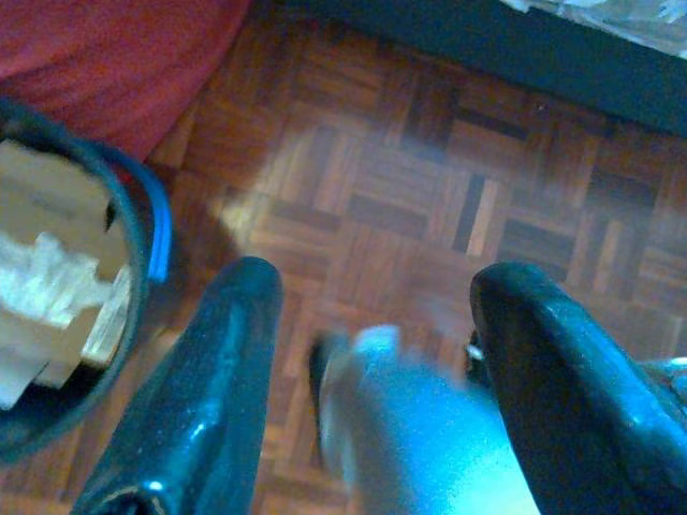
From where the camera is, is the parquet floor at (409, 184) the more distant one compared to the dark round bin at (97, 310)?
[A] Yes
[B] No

[A]

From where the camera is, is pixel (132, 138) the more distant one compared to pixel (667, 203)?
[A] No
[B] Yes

[A]

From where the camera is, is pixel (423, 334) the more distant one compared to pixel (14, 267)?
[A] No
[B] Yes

[B]

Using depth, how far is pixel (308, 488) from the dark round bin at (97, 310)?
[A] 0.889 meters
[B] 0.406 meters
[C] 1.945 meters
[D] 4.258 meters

[B]

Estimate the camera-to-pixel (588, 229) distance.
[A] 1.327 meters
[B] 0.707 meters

[B]

